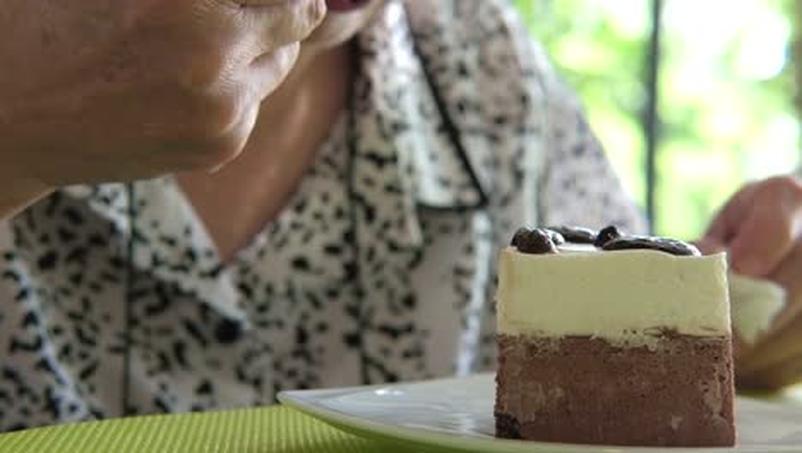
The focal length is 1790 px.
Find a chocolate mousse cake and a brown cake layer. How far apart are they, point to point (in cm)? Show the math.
Chocolate mousse cake: pixel (612, 340), depth ≈ 46.0 cm
Brown cake layer: pixel (616, 392), depth ≈ 45.6 cm
Gap in the image plane ≈ 1.3 cm
Depth gap = 46.0 - 45.6 = 0.4 cm
Distance = √(gap in the image plane² + depth gap²) = √(1.3² + 0.4²) = 1.4 cm
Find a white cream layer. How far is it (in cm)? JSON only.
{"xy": [612, 294], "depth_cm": 46.1}
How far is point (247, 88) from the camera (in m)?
0.504
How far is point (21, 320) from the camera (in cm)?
68.3
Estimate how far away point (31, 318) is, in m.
0.685
